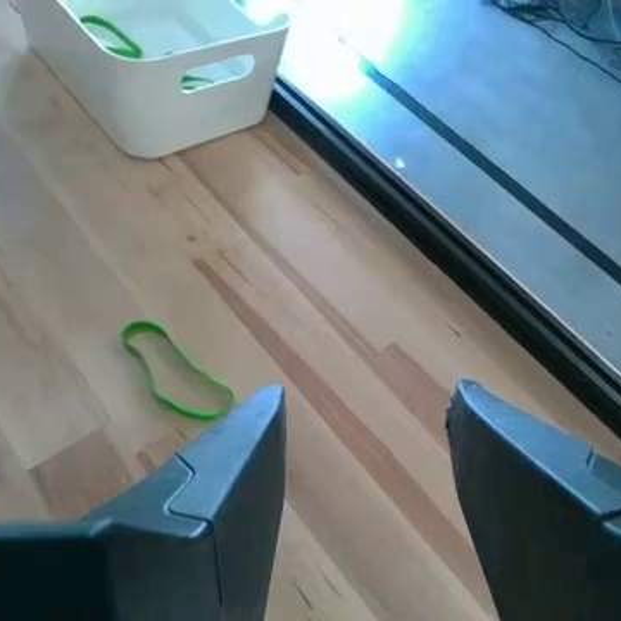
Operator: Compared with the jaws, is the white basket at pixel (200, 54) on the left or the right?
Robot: left
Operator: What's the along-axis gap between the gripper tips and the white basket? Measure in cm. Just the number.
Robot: 28.3
